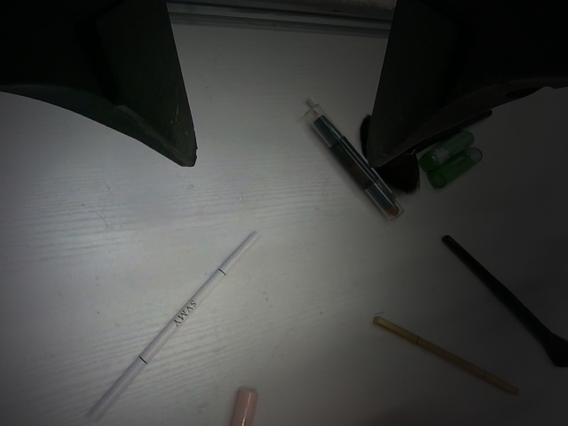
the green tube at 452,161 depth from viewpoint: 34 cm
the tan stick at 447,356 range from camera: 29 cm
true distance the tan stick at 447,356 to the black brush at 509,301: 9 cm
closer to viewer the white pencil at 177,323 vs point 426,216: the white pencil at 177,323
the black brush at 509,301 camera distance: 32 cm
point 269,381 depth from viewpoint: 24 cm
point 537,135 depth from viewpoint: 42 cm
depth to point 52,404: 20 cm
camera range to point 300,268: 27 cm
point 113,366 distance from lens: 21 cm
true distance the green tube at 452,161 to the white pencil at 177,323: 29 cm
